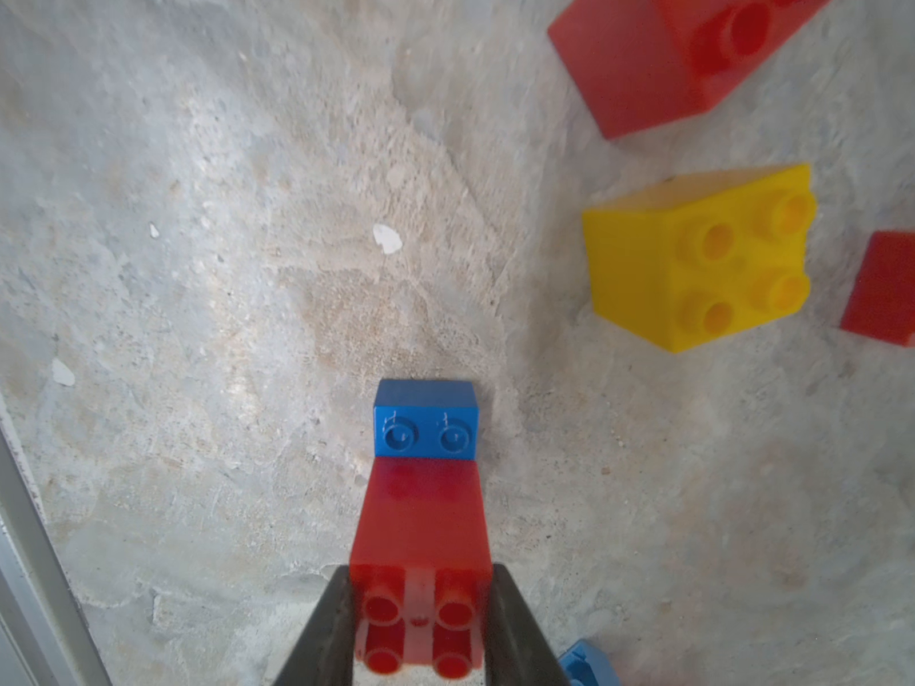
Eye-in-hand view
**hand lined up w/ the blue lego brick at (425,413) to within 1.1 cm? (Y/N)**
N

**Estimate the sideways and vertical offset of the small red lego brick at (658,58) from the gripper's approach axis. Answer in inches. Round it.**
You'd move 2 in right and 4 in up.

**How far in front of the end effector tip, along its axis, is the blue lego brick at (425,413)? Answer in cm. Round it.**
About 3 cm along the axis.

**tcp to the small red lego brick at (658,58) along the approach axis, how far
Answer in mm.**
34 mm in the pointing direction.

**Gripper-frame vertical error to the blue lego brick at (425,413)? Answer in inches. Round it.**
It's 1 in up in the gripper's frame.

